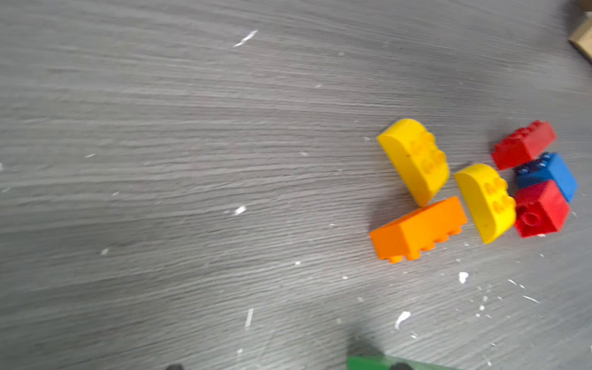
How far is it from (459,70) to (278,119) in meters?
0.233

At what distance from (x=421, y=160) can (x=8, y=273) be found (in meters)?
0.255

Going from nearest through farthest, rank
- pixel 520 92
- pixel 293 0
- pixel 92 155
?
pixel 92 155 < pixel 293 0 < pixel 520 92

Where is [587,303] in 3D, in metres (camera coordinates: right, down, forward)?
(0.298, 0.115, 0.339)

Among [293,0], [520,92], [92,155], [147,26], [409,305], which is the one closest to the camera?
[92,155]

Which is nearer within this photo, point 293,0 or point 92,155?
point 92,155

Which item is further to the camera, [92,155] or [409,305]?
[409,305]

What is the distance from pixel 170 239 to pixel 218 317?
46 mm

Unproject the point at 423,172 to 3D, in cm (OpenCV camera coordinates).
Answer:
(9.5, -0.9, 24.8)

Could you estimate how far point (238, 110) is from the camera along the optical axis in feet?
0.687

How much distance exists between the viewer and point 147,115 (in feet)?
0.591

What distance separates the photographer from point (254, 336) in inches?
6.78

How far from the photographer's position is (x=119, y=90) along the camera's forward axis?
0.177 m

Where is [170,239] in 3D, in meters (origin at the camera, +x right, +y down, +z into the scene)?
(-0.067, 0.027, 0.166)

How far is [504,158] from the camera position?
0.324 meters

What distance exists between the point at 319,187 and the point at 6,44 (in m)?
0.185

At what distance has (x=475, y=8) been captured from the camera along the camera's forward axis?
16.07 inches

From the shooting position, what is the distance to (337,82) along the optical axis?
0.260 m

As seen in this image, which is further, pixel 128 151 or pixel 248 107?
pixel 248 107

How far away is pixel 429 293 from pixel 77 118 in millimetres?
250

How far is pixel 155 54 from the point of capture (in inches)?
7.61

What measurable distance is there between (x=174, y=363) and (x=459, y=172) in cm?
26.3

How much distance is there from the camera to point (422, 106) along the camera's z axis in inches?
11.97
